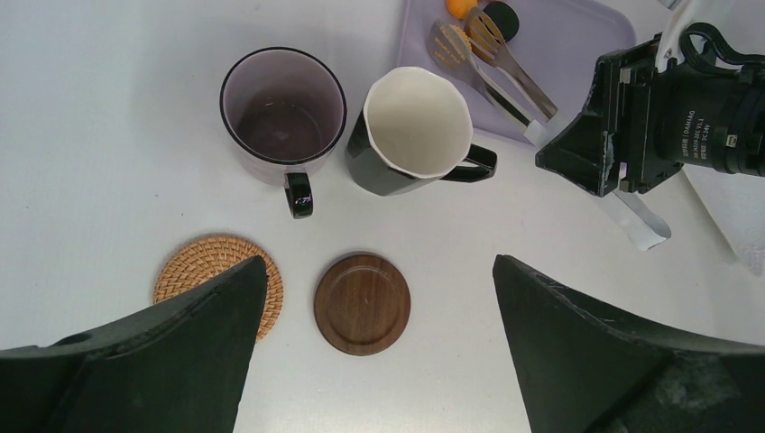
which way does the smooth dark wooden coaster at 363,303 move in the image to get to the glossy round mauve mug, up or down? up
The pale woven rattan coaster at 203,266: which way does the smooth dark wooden coaster at 363,303 have to move to get there, right or left? left
Assess: is the smooth dark wooden coaster at 363,303 too wide for a finger spread of 20 centimetres? Answer yes or no. no
To move the glossy round mauve mug at 283,114 onto the spot where the pale woven rattan coaster at 203,266 is, which way and how far in camera left/right, up/down and forward/back? (in cm) Positive means right and up and forward. [-5.7, -13.5, -3.5]
